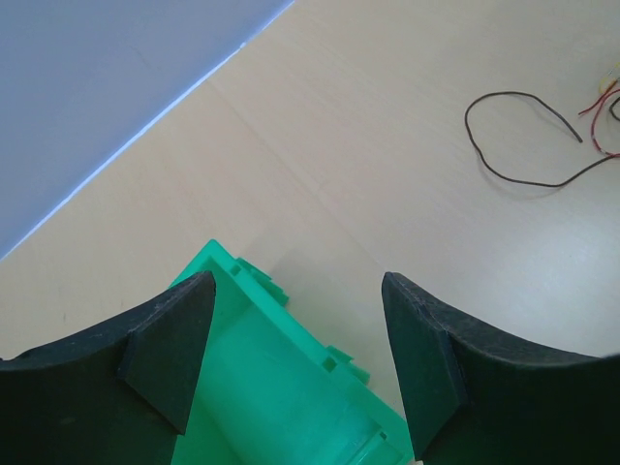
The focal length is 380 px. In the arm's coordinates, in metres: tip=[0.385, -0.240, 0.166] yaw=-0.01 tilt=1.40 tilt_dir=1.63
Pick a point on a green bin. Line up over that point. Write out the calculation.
Green bin: at (262, 387)
Where the gripper would land: (382, 353)
Offset right in the picture ≈ -0.095 m
Offset up in the picture ≈ -0.019 m
Picture right, in the arm's axes = (cos(yaw), sin(yaw)) = (cos(-0.01), sin(-0.01)) = (1.000, -0.010)
Picture up, in the arm's axes = (-sin(yaw), cos(yaw)) = (0.010, 1.000)
Move = offset right × picture right + offset up × picture up = -0.095 × (1.000, -0.010) + (-0.019) × (0.010, 1.000) = (-0.095, -0.018) m
Target = tip + move = (0.385, -0.240) + (-0.095, -0.018) = (0.290, -0.258) m
Distance to move = √((-0.095)² + (-0.018)²) = 0.097 m
Already lined up (within 0.02 m)? 0.097 ≥ 0.02, so no
